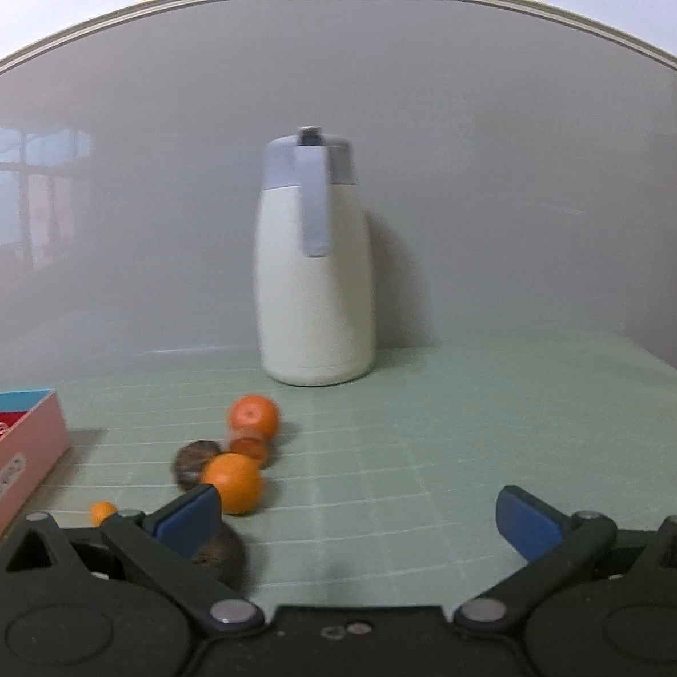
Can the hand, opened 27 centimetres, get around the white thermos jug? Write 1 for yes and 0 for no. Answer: 1
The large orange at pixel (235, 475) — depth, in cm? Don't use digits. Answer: twenty-four centimetres
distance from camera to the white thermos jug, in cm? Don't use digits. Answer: thirty-nine centimetres
